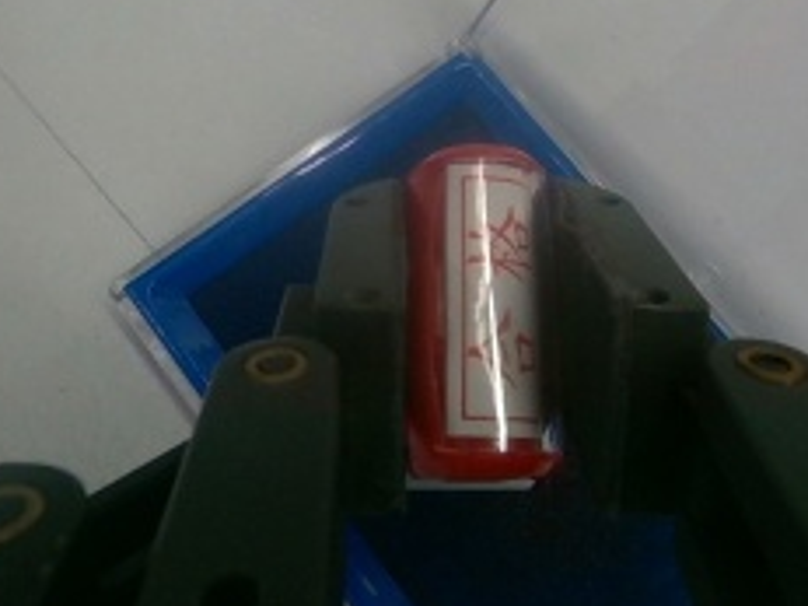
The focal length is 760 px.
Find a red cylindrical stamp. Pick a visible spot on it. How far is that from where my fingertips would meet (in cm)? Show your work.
Where the fingertips would meet: at (468, 246), depth ≈ 11.2 cm
Red cylindrical stamp: at (477, 422), depth ≈ 8.1 cm
Forward = object depth - fingertip depth = 8.1 - 11.2 = -3.1 cm
Right of the fingertips ≈ -0.1 cm
Down from the fingertips ≈ 1.7 cm
Total distance = √(forward² + right² + down²) = √((-3.1)² + (-0.1)² + 1.7²) = 3.5 cm
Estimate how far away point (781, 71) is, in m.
0.183
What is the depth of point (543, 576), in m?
0.129
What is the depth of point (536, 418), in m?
0.083
